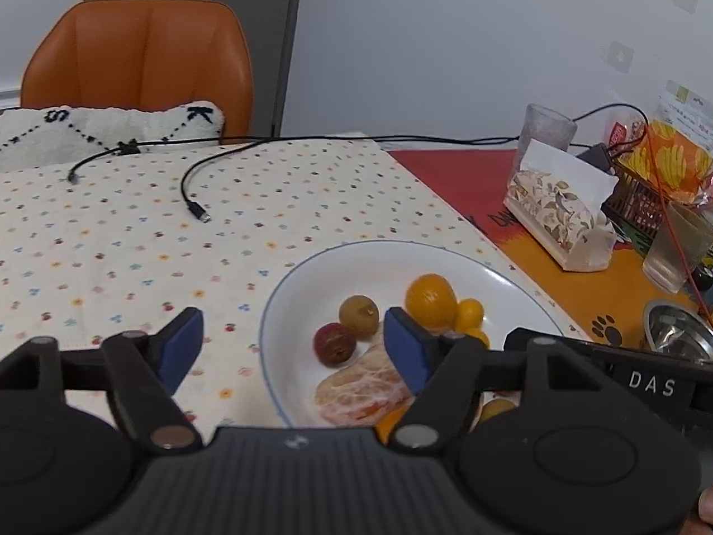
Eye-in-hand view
The Euclidean distance from the orange chair at x=143, y=66 to the tissue box at x=557, y=217 measures seventy-seven centimetres.
Of the brownish round fruit at x=358, y=315 and the orange chair at x=143, y=66, nearest the camera position is the brownish round fruit.
The distance separating the red fruit at x=333, y=343 and the white plate at x=294, y=307 is roughly three centimetres.
Of the red fruit at x=333, y=343 and the tissue box at x=557, y=217, the more remote from the camera is the tissue box.
